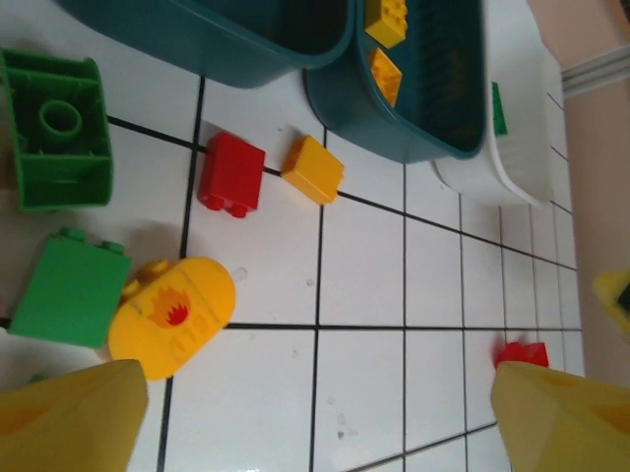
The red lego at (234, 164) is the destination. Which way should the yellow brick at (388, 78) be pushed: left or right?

left

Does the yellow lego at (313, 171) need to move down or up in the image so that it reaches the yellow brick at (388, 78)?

up

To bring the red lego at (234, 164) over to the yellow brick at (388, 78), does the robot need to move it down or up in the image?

up

